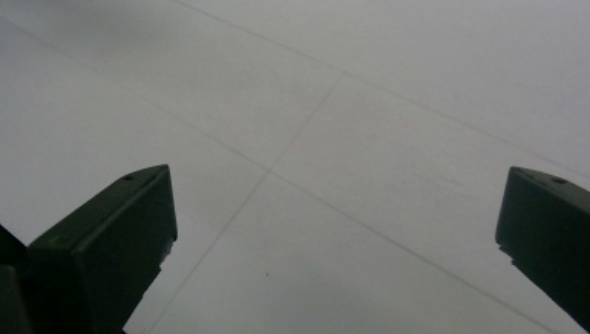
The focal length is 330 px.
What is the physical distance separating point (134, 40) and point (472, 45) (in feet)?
0.857

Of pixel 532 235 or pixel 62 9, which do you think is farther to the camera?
pixel 62 9

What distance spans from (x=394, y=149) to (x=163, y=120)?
0.153 metres

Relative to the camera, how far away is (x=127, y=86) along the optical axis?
24.2 cm

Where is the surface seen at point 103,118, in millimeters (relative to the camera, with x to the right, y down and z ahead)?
(-131, -33, 229)

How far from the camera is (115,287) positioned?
67mm

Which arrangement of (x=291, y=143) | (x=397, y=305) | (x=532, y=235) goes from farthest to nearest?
(x=291, y=143) > (x=397, y=305) > (x=532, y=235)

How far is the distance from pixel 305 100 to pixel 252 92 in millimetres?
38

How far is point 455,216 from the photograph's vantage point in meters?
0.181

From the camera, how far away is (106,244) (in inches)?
2.53

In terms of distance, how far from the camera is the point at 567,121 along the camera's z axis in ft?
0.674

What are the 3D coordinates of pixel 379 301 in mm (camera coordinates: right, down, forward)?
(42, 66, 164)

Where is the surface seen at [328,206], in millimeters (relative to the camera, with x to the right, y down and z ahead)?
(19, 22, 189)

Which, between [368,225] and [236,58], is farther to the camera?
[236,58]

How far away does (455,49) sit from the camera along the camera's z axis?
0.786 ft

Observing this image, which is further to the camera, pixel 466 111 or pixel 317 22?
pixel 317 22

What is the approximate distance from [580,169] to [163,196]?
22.7 cm

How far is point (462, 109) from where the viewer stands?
0.214m

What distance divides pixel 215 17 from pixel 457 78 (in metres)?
0.194

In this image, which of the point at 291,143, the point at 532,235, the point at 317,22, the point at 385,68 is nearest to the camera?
the point at 532,235

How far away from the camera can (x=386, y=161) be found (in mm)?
200

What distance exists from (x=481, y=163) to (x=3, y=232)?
0.283 meters

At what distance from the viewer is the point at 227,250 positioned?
18.1 centimetres
